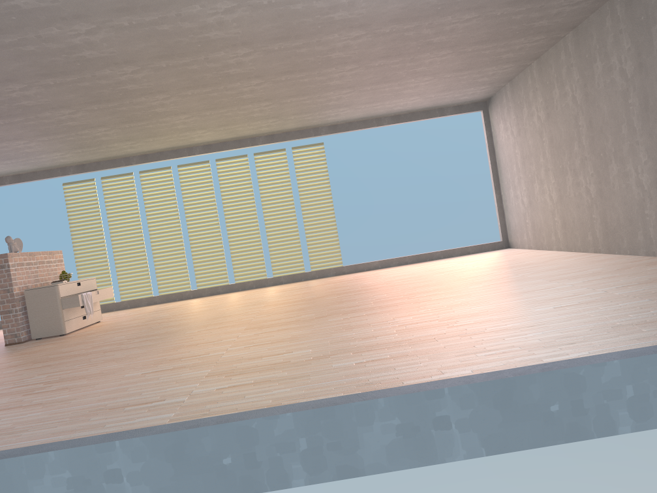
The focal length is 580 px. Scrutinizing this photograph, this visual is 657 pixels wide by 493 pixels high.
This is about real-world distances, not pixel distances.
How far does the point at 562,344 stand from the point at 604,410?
892 mm

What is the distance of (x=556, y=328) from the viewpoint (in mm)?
3054

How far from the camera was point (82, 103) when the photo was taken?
20.1 feet

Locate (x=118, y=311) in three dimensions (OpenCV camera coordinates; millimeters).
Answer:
(-3372, 1047, 9281)

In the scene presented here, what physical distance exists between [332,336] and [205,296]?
19.8ft

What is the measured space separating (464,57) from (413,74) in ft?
2.16

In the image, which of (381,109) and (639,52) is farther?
(381,109)

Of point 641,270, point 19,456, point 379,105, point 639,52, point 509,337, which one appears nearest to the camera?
point 19,456

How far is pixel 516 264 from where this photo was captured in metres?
6.74

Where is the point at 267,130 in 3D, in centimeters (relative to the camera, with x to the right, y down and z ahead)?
(-97, -183, 917)

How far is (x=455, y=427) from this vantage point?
184 centimetres

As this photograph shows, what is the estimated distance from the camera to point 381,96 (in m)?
8.07

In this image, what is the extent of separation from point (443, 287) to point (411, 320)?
172 centimetres

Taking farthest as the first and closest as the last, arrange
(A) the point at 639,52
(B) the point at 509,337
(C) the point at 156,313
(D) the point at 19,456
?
1. (C) the point at 156,313
2. (A) the point at 639,52
3. (B) the point at 509,337
4. (D) the point at 19,456

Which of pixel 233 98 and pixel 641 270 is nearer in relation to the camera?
pixel 641 270

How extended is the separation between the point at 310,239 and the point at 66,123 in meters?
4.17

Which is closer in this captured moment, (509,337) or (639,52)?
(509,337)

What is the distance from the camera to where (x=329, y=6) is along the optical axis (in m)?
4.60

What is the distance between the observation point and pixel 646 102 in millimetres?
5183

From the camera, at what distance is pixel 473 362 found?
2639 mm

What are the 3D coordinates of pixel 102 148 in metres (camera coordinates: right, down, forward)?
(-3.34, -1.44, 8.54)

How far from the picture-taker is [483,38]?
611cm

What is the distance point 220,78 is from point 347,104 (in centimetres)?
258
